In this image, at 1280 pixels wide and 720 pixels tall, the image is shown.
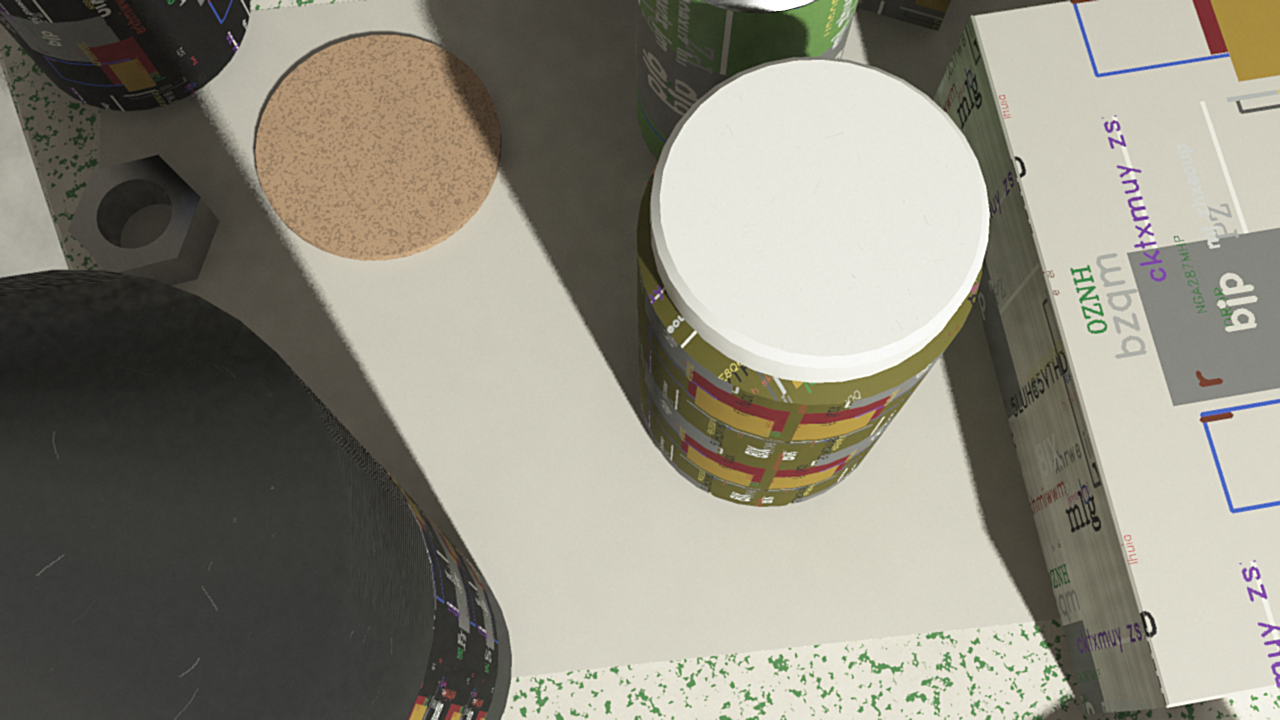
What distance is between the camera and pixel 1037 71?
389 mm

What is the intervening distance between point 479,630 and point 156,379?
0.575 feet

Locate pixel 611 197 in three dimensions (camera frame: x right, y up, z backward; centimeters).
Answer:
(-1.0, 5.7, -44.9)

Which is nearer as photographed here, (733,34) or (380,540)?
(380,540)

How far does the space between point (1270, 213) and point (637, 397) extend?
0.656 ft

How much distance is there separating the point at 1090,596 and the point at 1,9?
37.5 centimetres

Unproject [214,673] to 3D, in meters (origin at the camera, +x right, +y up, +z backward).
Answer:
(-0.053, -0.039, -0.160)

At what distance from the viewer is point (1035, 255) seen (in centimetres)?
37.5

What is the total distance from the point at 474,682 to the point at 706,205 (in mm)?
132

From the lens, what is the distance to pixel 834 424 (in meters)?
0.31

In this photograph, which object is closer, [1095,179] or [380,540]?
[380,540]

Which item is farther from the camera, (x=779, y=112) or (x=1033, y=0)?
(x=1033, y=0)

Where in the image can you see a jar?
(800, 273)

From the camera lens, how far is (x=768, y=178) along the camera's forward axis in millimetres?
284

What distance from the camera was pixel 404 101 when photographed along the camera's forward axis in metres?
0.46

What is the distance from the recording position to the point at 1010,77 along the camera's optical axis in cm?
38.8

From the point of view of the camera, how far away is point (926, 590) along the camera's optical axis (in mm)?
409

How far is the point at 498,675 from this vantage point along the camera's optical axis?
1.201ft
